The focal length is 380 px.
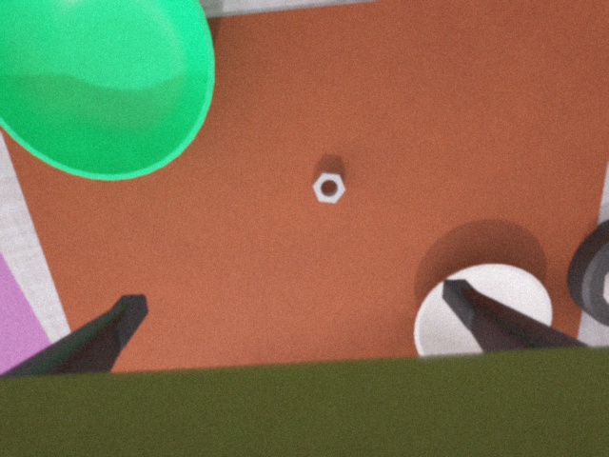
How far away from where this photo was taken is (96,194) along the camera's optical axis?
0.27 metres

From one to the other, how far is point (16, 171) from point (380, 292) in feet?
0.90

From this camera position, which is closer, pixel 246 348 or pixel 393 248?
pixel 393 248

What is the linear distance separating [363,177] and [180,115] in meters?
0.13

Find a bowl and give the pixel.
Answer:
(105,82)

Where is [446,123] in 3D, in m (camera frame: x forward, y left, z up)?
(0.255, -0.096, 0.071)

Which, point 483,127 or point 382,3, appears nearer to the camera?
point 382,3

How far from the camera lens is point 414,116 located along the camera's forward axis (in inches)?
9.98

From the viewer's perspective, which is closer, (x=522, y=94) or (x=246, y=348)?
(x=522, y=94)

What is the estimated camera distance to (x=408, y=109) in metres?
0.25

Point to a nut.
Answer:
[332, 195]

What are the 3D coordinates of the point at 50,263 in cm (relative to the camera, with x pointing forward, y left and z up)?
(28.3, 19.0, -2.6)

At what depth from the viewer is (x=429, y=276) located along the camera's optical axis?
29.3 centimetres

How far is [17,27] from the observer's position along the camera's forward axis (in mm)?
214

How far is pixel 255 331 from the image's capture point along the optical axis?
1.006 feet

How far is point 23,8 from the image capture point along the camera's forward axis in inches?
8.32

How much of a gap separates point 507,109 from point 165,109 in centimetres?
22.6

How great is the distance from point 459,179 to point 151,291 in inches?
9.62

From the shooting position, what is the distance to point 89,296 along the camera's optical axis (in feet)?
0.96
